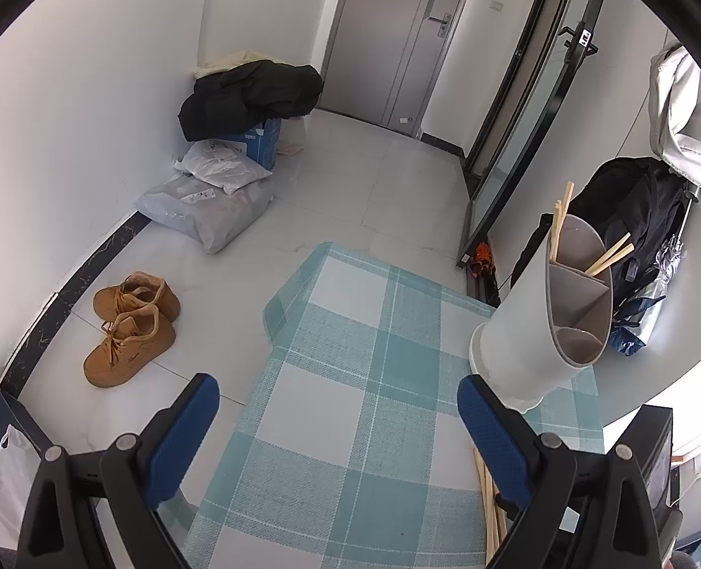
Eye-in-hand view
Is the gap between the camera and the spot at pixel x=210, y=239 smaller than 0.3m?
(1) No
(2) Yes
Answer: 1
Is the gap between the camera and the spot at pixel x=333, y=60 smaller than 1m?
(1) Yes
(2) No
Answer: 2
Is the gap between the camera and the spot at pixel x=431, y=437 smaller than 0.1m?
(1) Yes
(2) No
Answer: 2
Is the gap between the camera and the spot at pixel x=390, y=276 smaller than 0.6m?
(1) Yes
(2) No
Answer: 1
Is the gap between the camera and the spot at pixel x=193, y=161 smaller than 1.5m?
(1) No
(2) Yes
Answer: 2
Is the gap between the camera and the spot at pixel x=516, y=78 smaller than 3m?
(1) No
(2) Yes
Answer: 2
